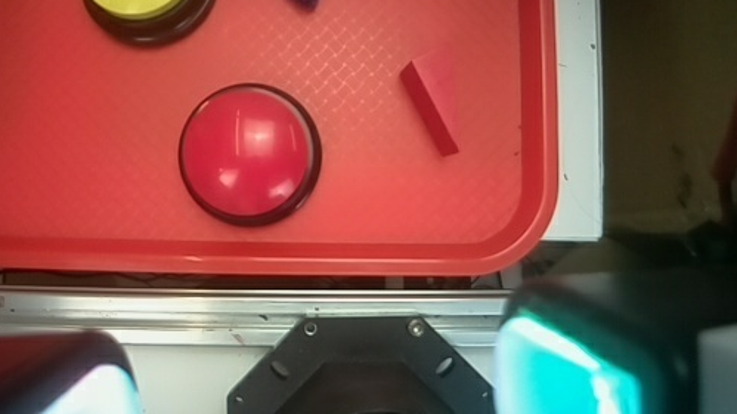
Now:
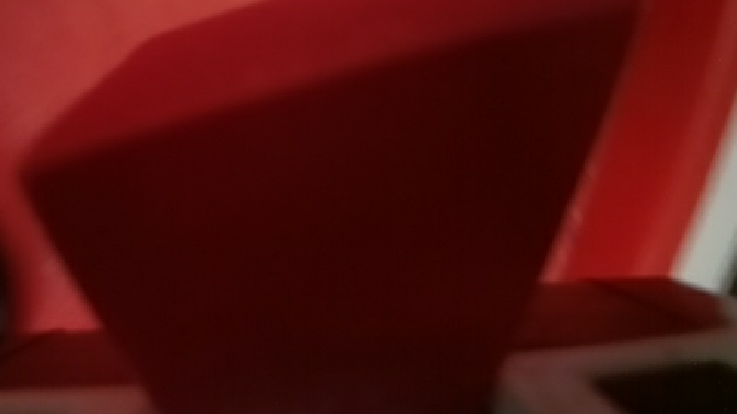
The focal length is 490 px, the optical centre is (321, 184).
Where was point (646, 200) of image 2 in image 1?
[537, 110]
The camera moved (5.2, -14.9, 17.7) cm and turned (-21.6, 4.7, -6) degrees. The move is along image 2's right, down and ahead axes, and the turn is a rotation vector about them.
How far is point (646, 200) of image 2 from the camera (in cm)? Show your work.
Match in image 1: (537, 110)
Lens distortion: too large to triangulate
Depth by eye: about 10.4 cm
